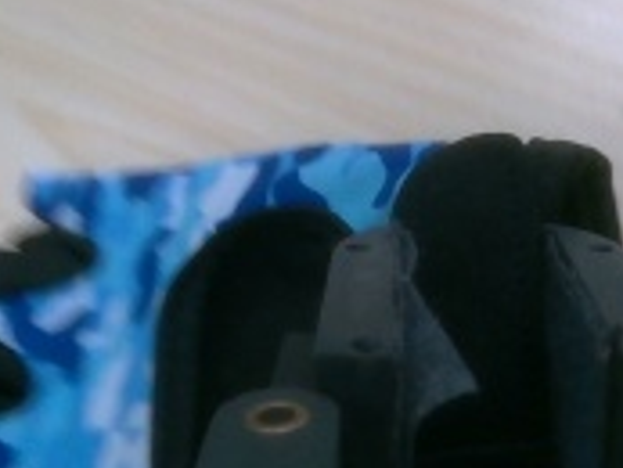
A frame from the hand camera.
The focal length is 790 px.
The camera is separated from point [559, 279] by 9.1 cm.
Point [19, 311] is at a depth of 13.8 cm.
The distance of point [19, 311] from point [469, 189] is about 7.9 cm.
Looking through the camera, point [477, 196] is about 11.1 cm away.
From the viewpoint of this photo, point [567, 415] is 8.6 cm away.
